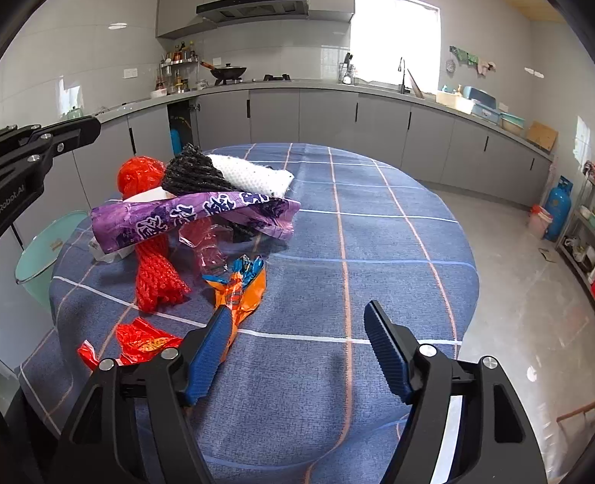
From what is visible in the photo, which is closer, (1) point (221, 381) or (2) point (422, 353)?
(2) point (422, 353)

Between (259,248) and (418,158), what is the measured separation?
6.394ft

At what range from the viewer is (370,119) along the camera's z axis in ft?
5.125

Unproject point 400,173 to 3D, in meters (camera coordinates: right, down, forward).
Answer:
(0.199, -0.132, 0.409)

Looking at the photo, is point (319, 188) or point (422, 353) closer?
point (422, 353)

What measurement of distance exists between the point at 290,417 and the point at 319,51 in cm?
246.3

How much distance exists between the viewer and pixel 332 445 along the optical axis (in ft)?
0.302

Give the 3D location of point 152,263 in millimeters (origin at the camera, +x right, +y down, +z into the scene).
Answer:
(-122, 18, 171)

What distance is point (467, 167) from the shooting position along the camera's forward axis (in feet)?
5.496

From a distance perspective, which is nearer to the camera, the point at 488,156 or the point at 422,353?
the point at 422,353

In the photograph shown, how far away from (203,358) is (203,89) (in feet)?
6.592

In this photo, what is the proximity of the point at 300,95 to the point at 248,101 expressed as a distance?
393 millimetres

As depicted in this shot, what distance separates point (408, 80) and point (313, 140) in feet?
3.828

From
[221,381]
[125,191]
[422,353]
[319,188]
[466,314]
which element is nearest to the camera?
[422,353]

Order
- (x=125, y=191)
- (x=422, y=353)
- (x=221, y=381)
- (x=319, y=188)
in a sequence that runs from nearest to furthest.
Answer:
(x=422, y=353) < (x=221, y=381) < (x=125, y=191) < (x=319, y=188)

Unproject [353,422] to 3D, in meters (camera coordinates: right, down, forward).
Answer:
(0.032, 0.102, 0.101)

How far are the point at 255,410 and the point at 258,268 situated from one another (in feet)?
0.346

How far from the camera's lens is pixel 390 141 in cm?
165.4

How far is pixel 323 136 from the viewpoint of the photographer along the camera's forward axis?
169.1 centimetres

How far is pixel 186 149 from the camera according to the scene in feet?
0.593

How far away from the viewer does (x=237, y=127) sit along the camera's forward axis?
65.94 inches

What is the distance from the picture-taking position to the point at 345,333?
0.152m

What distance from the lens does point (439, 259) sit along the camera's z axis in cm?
21.5
